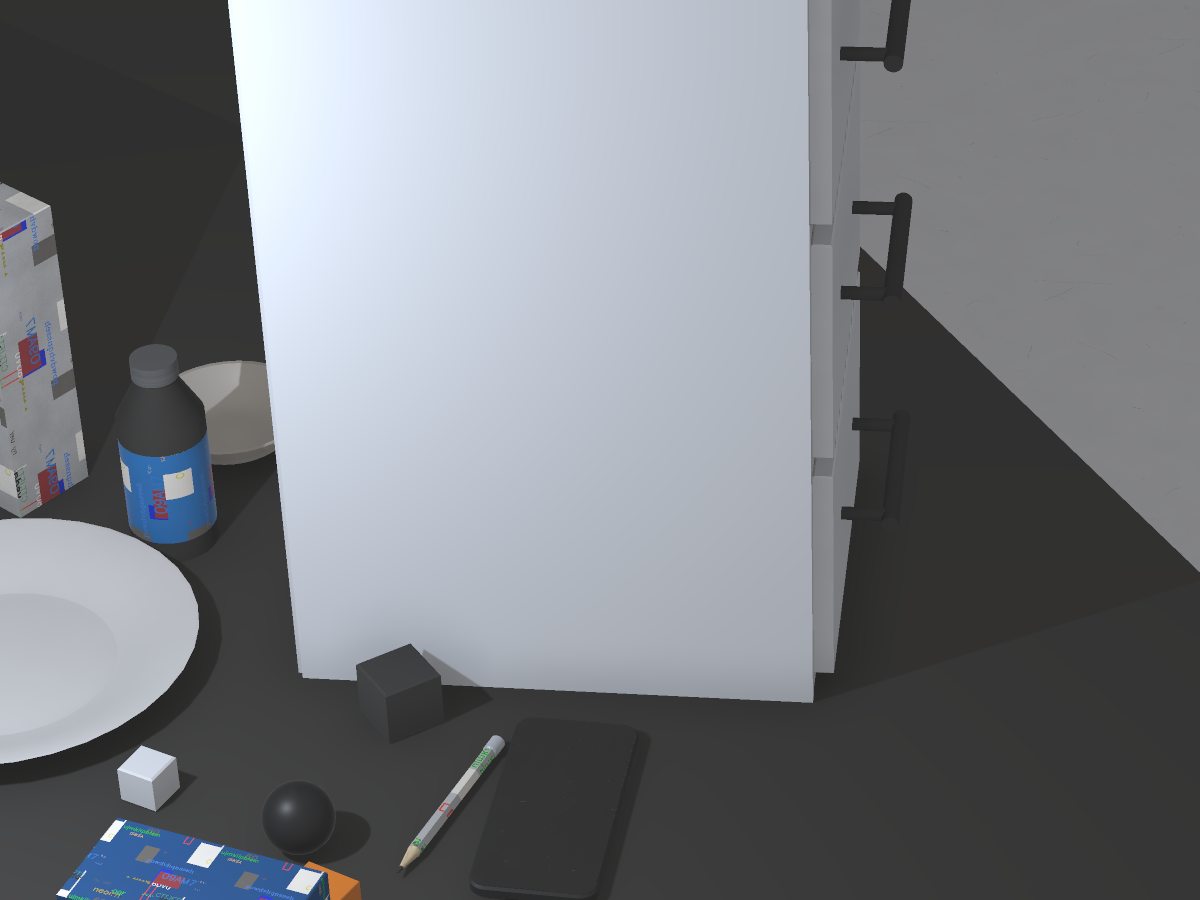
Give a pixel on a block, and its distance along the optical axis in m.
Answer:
(148, 778), 2.235 m

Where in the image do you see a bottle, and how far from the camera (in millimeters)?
(166, 458), 2402 millimeters

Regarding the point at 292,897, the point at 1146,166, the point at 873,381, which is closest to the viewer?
the point at 292,897

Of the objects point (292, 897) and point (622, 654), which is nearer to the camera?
point (292, 897)

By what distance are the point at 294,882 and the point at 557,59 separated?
466 mm

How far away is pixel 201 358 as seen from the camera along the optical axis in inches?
103.95

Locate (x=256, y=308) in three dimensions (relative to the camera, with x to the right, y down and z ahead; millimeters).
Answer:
(-240, -99, 2690)

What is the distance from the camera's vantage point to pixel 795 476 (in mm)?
2213

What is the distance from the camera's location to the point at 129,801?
2.25 meters

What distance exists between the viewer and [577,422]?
2210mm

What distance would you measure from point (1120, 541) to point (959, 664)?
16.3cm

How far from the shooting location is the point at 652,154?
6.893 ft

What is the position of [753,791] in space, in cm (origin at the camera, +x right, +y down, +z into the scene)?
(9.0, 19.9, 224.2)

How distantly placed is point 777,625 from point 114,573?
0.43 meters

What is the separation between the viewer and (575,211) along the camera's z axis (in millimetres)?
2128

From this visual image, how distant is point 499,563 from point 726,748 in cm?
17.3

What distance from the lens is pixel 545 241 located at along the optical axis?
2142 mm

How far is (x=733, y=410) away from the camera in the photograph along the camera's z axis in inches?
86.30

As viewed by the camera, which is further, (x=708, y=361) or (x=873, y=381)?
(x=873, y=381)
